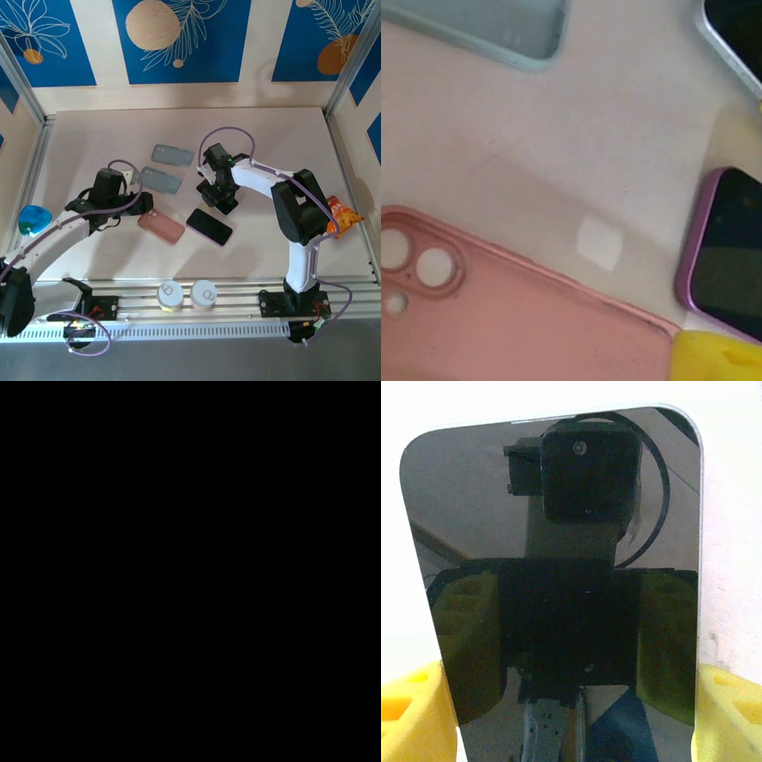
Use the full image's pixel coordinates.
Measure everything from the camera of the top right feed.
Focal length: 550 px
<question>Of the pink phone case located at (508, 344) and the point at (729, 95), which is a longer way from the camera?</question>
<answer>point at (729, 95)</answer>
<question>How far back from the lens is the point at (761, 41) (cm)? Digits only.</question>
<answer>27.6</answer>
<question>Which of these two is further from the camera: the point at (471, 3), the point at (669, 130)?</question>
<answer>point at (669, 130)</answer>
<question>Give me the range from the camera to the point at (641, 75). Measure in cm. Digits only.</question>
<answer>25.9</answer>
